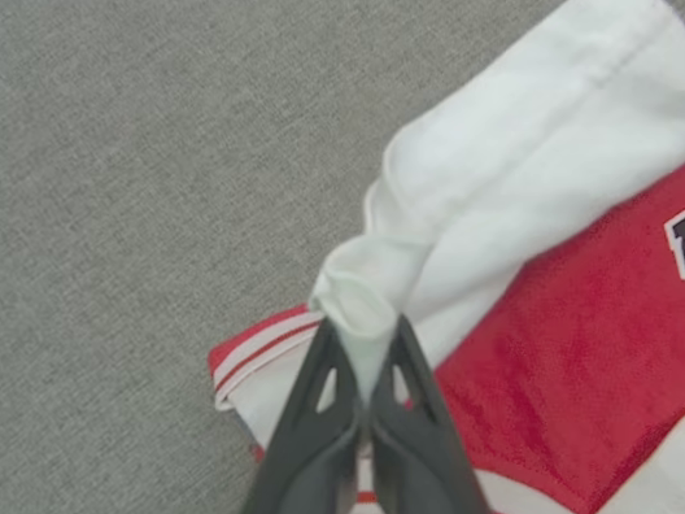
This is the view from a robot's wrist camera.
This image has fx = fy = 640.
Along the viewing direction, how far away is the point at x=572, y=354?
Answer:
approx. 20 cm
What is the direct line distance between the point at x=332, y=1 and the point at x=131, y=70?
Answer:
approx. 8 cm
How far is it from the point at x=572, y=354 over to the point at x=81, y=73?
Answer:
approx. 21 cm
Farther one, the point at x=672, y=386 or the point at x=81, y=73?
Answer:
the point at x=81, y=73
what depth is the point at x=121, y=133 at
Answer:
approx. 24 cm
